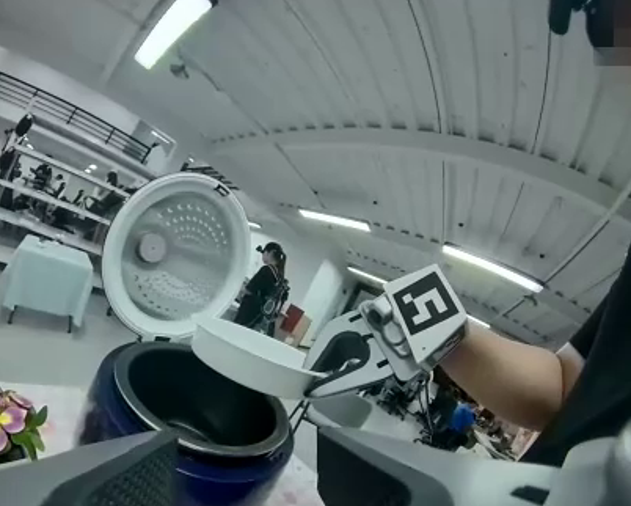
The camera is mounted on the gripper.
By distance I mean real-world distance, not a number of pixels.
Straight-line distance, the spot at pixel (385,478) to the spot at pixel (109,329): 2.75 m.
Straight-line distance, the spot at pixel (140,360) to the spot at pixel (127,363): 0.05 m.
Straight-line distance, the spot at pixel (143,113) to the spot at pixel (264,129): 1.78 m.
